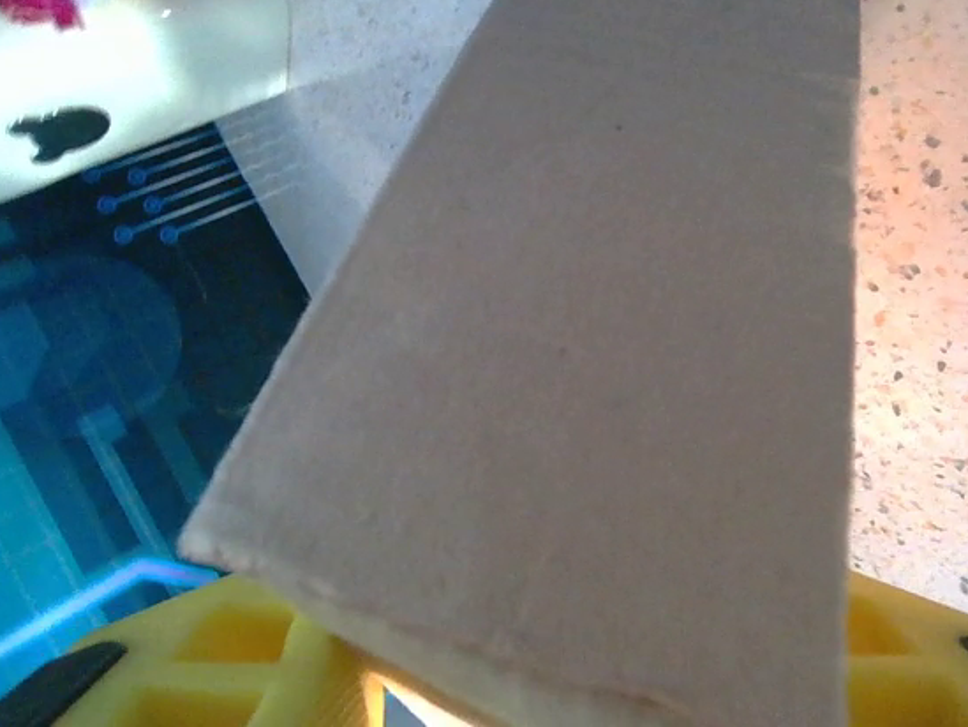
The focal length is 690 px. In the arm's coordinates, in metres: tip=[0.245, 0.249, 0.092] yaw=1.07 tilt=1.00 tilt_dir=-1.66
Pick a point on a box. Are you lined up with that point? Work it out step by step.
Box: at (630, 341)
Where the gripper would land if it went straight down: (905, 307)
Error right in the image: about 0.001 m
Error up in the image: about 0.039 m (as if seen from straight overhead; perspective puts the point's pixel below the landing spot)
Image right, in the arm's axes = (cos(yaw), sin(yaw)) = (cos(1.07), sin(1.07)) = (0.480, 0.877)
Image up, in the arm's axes = (-sin(yaw), cos(yaw)) = (-0.877, 0.480)
Move = error right * image right + error up * image up = 0.001 * (0.480, 0.877) + 0.039 * (-0.877, 0.480) = (-0.034, 0.020) m
New position = tip + move = (0.245, 0.249) + (-0.034, 0.020) = (0.211, 0.269) m
Length of the move = sqrt((-0.034)^2 + 0.020^2) = 0.039 m
Lined up (within 0.02 m)? 0.039 >= 0.02, so no
